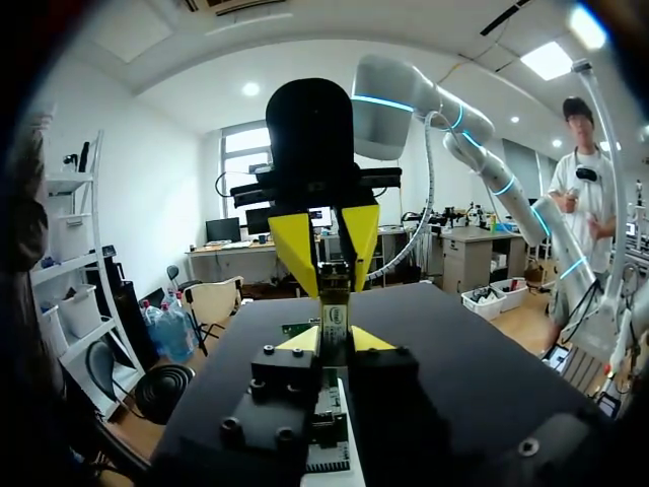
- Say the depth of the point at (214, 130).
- Around 9 feet.
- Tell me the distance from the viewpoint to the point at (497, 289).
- Around 5 feet.
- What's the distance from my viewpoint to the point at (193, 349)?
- Around 4 feet.
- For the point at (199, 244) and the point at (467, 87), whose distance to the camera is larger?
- The point at (199, 244).
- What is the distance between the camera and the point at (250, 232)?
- Around 9 feet.
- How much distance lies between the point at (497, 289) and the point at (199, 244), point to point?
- Around 13 feet.
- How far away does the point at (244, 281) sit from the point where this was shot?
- Around 10 feet.
